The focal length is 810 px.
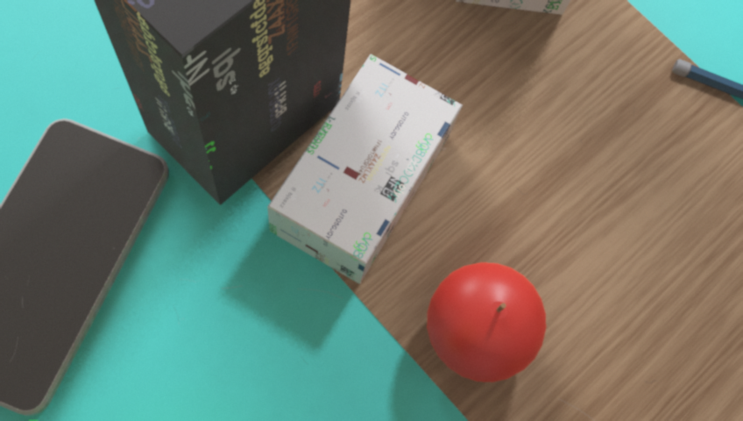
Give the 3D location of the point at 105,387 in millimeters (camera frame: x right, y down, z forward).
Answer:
(-142, 94, 432)

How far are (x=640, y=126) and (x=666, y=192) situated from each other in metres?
0.045

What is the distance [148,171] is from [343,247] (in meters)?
0.128

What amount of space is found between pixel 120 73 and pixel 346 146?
0.156m

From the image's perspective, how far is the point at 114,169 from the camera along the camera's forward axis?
464mm

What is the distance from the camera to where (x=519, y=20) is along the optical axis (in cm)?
53.0

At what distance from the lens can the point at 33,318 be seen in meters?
0.433

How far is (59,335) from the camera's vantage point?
16.96 inches

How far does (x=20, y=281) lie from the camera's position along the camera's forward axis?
1.438 ft

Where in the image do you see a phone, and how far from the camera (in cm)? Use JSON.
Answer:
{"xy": [65, 251], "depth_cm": 44.6}

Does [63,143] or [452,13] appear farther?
[452,13]

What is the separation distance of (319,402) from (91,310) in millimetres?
132

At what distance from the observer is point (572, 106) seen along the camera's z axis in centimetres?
51.3

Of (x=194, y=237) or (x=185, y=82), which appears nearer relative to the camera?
(x=185, y=82)

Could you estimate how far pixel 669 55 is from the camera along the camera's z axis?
0.532 metres

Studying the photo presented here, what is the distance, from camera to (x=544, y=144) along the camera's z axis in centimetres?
50.2

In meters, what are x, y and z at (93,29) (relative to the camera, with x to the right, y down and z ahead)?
(-0.172, -0.112, 0.502)
